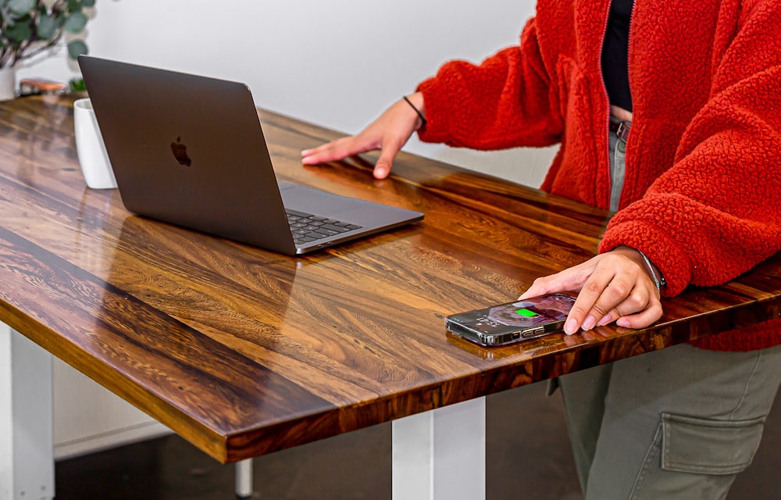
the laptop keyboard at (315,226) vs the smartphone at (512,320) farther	The laptop keyboard.
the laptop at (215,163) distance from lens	176 centimeters.
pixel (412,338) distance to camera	151 centimeters.
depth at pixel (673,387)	191 centimeters.
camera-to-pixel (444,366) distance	144 centimeters.
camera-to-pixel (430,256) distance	175 centimeters.
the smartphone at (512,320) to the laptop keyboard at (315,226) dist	38 centimeters.
